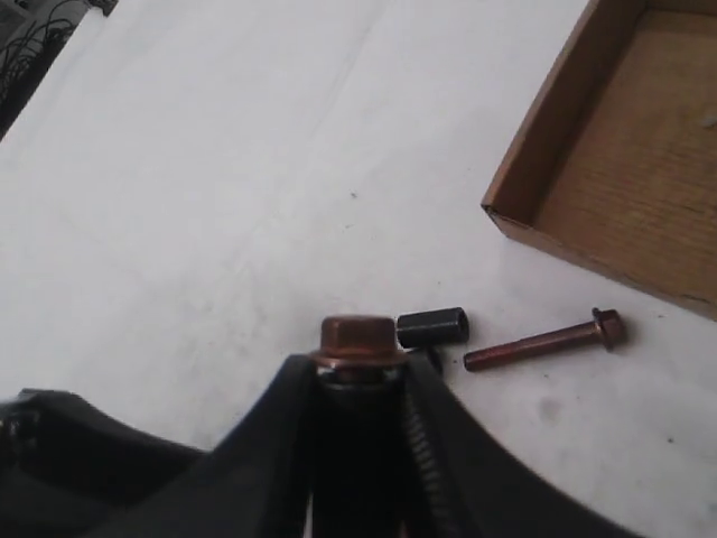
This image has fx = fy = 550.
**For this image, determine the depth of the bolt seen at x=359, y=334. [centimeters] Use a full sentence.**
The distance between the lens and the bolt seen at x=359, y=334 is 10.6 centimeters.

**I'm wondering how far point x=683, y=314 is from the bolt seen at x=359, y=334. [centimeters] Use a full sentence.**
As the crow flies, the bolt seen at x=359, y=334 to point x=683, y=314 is 19.9 centimeters.

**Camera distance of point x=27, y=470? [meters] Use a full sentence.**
The camera sees point x=27, y=470 at a depth of 0.201 meters.

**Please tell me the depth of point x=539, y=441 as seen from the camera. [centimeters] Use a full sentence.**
Measured from the camera, point x=539, y=441 is 25.3 centimeters away.

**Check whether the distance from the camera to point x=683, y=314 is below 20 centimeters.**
no

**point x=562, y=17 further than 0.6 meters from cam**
no

